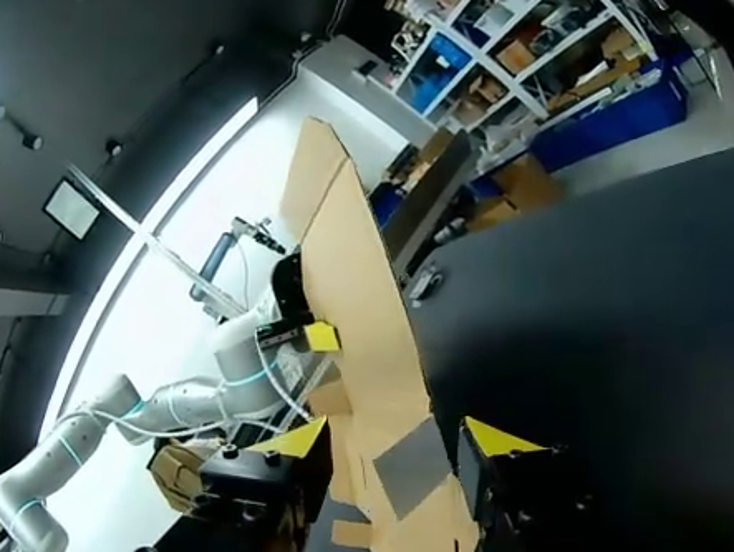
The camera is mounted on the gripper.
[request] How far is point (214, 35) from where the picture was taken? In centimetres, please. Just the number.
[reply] 277.5
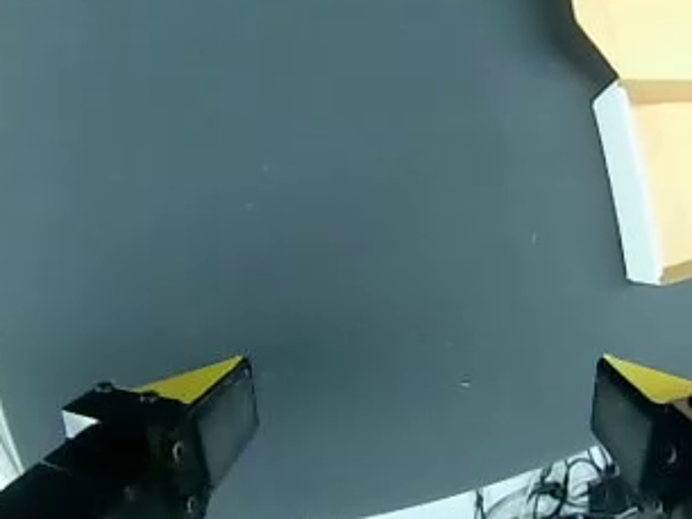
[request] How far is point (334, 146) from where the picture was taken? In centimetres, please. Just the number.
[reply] 32.1
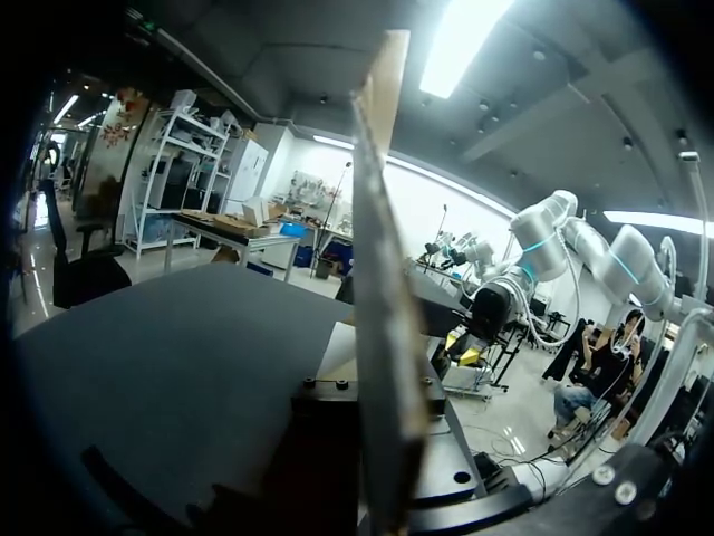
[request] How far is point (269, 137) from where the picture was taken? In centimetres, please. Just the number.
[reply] 365.4
